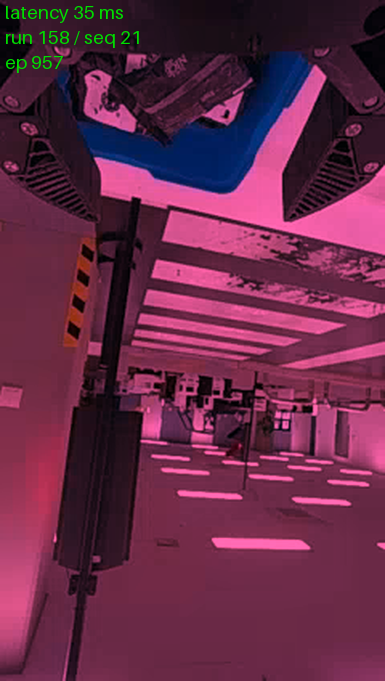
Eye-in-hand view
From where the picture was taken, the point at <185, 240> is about 2.37 meters away.
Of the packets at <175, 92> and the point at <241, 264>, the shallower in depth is the packets at <175, 92>.
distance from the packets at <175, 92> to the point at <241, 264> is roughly 2.37 meters
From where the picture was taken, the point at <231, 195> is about 0.63 meters away.
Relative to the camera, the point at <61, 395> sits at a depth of 2.27 meters.
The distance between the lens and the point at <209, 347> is 6.03 meters.
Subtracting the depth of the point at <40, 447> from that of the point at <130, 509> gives -0.52 meters.
